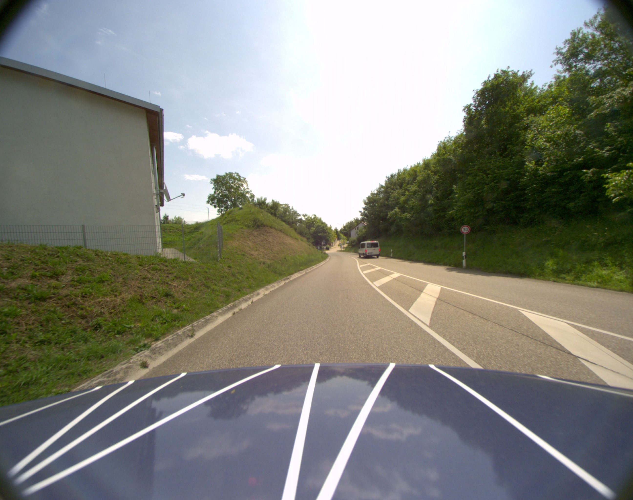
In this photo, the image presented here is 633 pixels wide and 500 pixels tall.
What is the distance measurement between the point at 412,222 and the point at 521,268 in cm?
1651

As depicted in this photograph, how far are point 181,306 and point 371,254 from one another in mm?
25009

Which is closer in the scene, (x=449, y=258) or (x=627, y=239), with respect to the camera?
(x=627, y=239)

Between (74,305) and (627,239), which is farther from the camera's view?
(627,239)

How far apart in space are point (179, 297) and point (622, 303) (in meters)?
12.0

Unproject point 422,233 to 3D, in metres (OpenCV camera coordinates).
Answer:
(13.18, -2.35, 27.94)

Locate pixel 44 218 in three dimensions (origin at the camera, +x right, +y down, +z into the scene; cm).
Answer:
(-866, -107, 705)

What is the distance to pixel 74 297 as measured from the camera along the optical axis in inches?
157

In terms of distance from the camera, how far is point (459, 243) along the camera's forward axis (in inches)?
729

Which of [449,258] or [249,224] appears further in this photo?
[249,224]

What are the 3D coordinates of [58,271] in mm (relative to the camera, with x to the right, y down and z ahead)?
(-5044, 367, 4330)

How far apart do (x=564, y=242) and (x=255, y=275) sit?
14.4 metres

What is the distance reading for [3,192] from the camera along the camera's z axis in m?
6.57

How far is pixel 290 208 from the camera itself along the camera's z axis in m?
69.7

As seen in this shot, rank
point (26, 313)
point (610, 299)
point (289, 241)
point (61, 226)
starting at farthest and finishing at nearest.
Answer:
point (289, 241)
point (61, 226)
point (610, 299)
point (26, 313)

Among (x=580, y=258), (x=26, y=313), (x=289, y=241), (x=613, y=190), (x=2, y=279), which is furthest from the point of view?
(x=289, y=241)

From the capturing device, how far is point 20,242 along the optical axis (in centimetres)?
678

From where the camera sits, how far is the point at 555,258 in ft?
33.5

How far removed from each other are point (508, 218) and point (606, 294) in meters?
9.16

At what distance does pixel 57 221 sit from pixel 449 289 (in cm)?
1396

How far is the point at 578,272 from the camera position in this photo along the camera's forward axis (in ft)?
28.4

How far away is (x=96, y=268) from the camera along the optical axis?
502 centimetres

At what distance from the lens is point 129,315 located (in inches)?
165
